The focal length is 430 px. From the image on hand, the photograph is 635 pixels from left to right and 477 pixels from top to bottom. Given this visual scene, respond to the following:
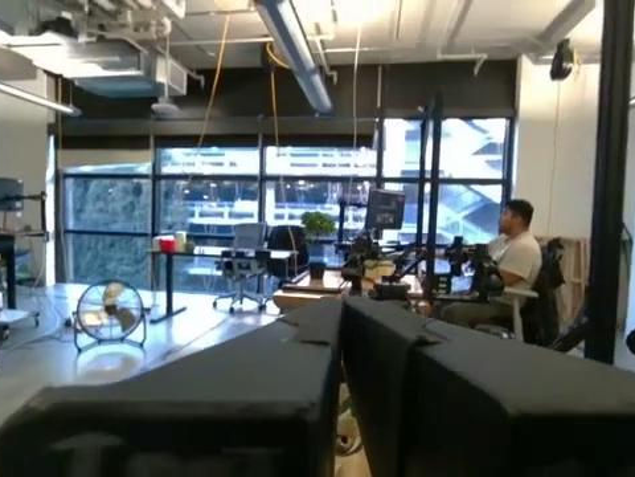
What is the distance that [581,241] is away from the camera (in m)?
4.87

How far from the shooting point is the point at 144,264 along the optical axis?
5.56 metres

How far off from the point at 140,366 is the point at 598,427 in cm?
382.8

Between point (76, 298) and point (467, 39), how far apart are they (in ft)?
17.84

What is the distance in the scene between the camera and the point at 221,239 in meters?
5.41

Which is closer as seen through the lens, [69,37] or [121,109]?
[69,37]

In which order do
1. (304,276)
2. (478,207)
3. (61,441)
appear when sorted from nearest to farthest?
(61,441) < (304,276) < (478,207)

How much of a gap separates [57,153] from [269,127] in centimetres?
294.2

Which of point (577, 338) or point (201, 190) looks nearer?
point (577, 338)

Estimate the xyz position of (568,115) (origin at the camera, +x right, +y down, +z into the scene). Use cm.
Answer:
(280.4, -137.1, 488.2)

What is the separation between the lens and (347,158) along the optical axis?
17.595 ft

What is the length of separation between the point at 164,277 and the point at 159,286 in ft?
0.43

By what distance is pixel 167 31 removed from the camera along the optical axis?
13.754 feet

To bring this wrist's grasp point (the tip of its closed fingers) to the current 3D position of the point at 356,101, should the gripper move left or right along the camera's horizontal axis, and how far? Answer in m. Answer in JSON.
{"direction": "right", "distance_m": 0.472}

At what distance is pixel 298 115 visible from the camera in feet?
17.77

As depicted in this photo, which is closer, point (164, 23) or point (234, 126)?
point (164, 23)

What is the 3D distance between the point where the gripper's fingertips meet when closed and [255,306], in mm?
5291

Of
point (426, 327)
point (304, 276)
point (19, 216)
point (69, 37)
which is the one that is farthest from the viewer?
point (19, 216)

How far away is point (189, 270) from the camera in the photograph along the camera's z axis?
5.31 metres

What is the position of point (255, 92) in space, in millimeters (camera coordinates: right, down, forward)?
(-791, -1867, 5458)

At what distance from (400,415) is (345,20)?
4900 mm

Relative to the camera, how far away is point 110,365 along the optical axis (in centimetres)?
343.6

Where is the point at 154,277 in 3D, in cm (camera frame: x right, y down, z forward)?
(-205.7, 49.0, 530.2)

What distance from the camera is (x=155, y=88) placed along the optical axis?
5134 millimetres

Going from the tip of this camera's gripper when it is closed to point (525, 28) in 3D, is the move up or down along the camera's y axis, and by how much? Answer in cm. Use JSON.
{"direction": "up", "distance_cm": 218.5}

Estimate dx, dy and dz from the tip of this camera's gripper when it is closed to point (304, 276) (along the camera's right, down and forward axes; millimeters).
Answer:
(-90, 223, 2654)

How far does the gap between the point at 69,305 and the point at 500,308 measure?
4.55m
